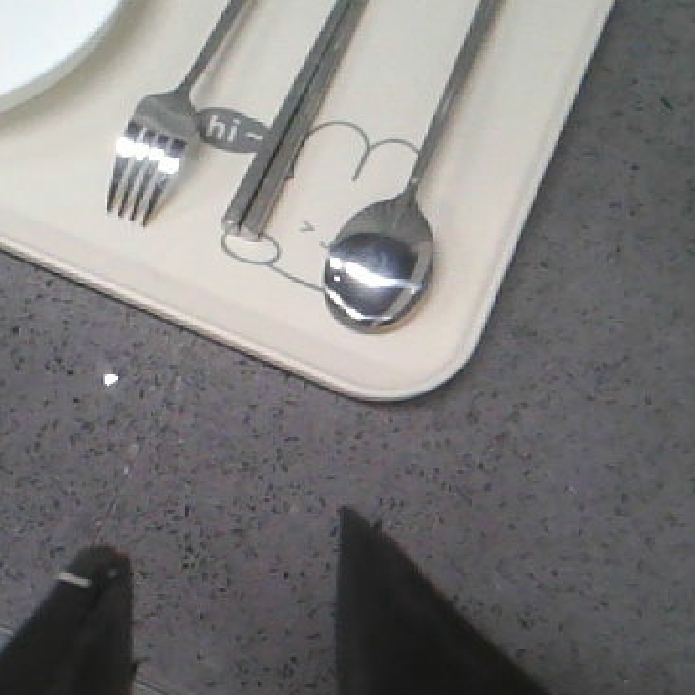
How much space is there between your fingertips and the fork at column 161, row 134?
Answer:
26.0 centimetres.
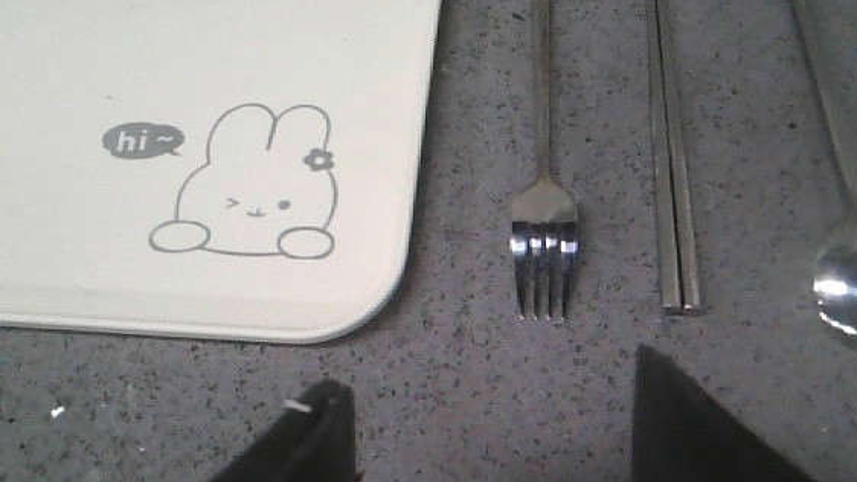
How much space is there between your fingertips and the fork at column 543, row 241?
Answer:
16.0 centimetres.
